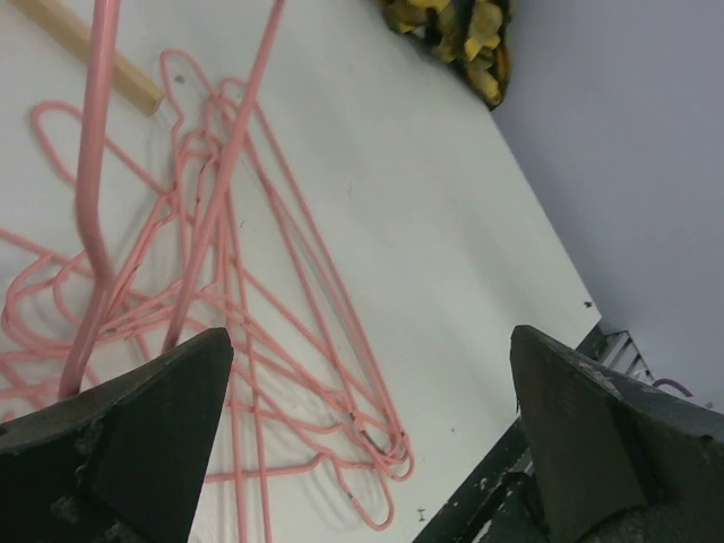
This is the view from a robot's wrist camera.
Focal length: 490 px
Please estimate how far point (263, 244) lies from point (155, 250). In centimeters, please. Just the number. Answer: 9.1
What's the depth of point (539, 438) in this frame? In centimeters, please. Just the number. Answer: 12.1
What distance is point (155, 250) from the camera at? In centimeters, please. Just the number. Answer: 37.0
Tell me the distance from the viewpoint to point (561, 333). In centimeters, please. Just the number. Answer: 66.3
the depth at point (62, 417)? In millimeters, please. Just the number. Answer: 82
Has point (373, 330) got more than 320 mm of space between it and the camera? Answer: Yes
